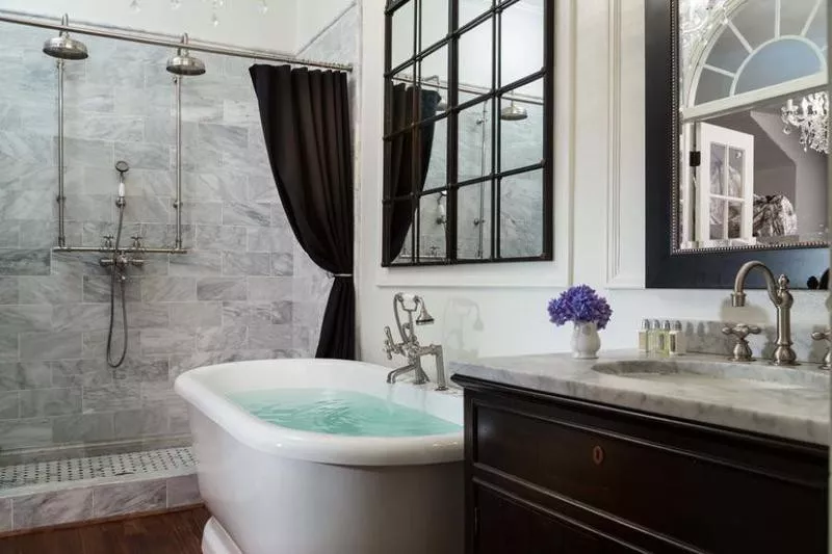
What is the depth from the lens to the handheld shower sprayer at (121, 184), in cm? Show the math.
Opposite edges: (121, 160), (123, 205)
True span across the view ≈ 27.0 cm
Span in pixels = √((123 − 121)² + (205 − 160)²) = 45 px
Focal length ≈ 700 px
Depth = focal length × true span ÷ span in pixels = 700 × 27.0 ÷ 45 = 420.0 cm
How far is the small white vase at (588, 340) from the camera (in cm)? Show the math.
Opposite edges: (586, 322), (586, 359)
True span across the view ≈ 9.2 cm
Span in pixels = 359 − 322 = 37 px
Depth = focal length × true span ÷ span in pixels = 700 × 9.2 ÷ 37 = 174.1 cm
